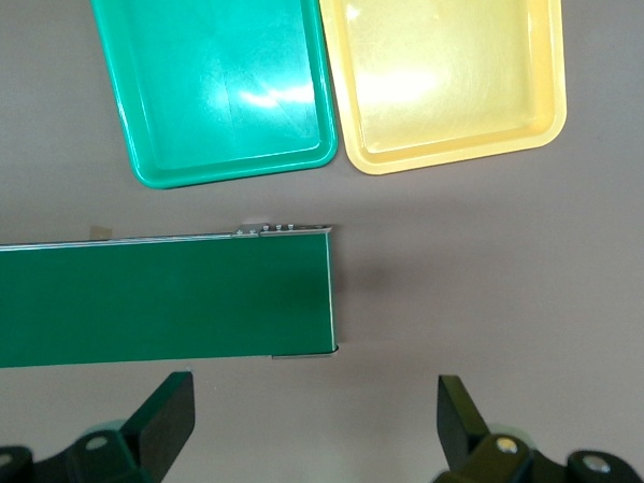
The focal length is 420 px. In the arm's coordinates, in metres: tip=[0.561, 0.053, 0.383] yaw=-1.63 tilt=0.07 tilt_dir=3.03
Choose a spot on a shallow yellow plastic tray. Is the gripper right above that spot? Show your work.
Shallow yellow plastic tray: at (447, 60)
Where the gripper would land: (336, 224)
Offset right in the picture ≈ 0.136 m
Offset up in the picture ≈ 0.198 m
Picture right, in the arm's axes = (cos(yaw), sin(yaw)) = (cos(-1.63), sin(-1.63)) = (-0.059, -0.998)
Picture up, in the arm's axes = (-sin(yaw), cos(yaw)) = (0.998, -0.059)
Move = offset right × picture right + offset up × picture up = 0.136 × (-0.059, -0.998) + 0.198 × (0.998, -0.059) = (0.190, -0.147) m
Goal = tip + move = (0.561, 0.053) + (0.190, -0.147) = (0.751, -0.094) m
Distance to move = √(0.190² + (-0.147)²) = 0.240 m
Lined up (within 0.02 m)? 0.240 ≥ 0.02, so no
